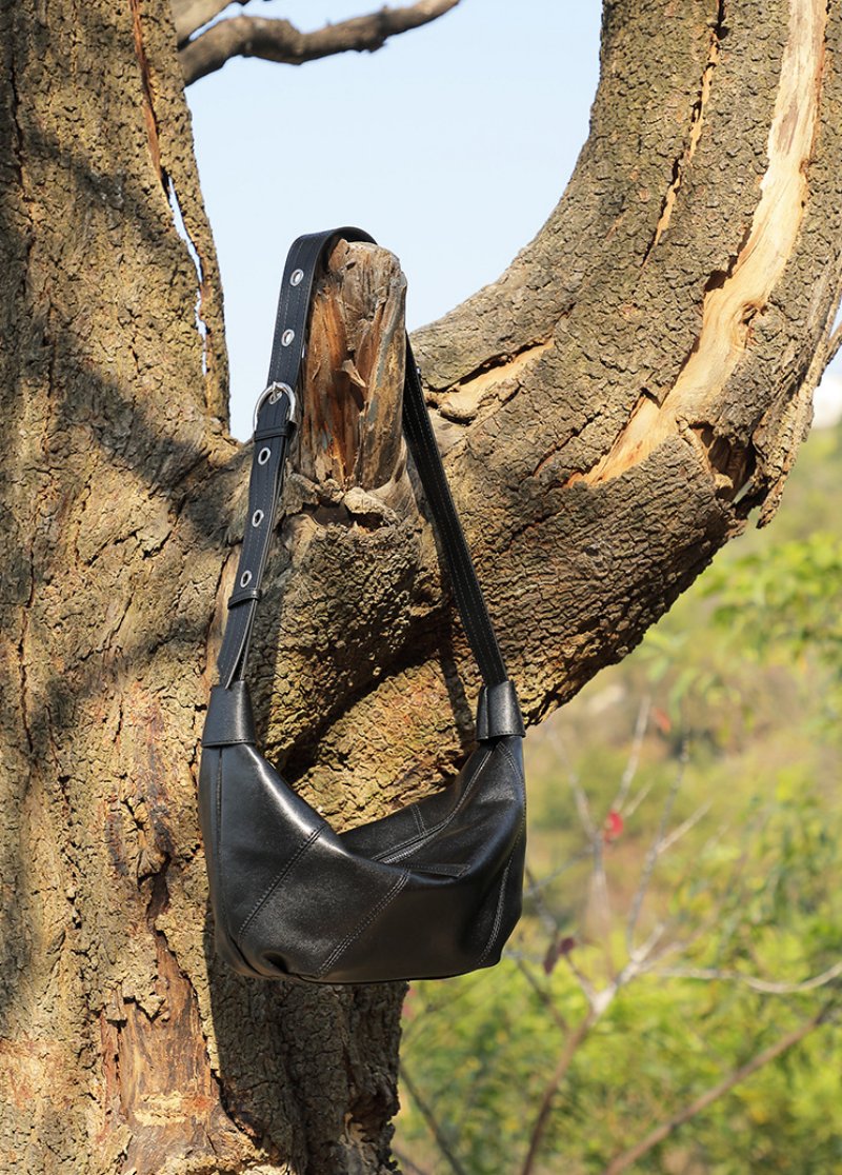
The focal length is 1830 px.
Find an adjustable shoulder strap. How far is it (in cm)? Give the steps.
Position in the image: (272, 484)
Opposite edges: (289, 252), (479, 735)
Size in pixels = √((479 - 289)² + (735 - 252)²) = 519 px
Actual size ≈ 44.1 cm
Distance from the camera = focal length × actual size / size in pixels = 1830 × 44.1 / 519 = 155.5 cm
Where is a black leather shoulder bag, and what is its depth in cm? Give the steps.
Position in the image: (398, 857)
Opposite edges: (311, 240), (375, 980)
Size in pixels = √((375 - 311)² + (980 - 240)²) = 743 px
Actual size ≈ 60.4 cm
Distance from the camera = focal length × actual size / size in pixels = 1830 × 60.4 / 743 = 148.8 cm
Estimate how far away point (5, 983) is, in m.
1.58
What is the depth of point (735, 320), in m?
1.71
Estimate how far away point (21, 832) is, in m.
1.60
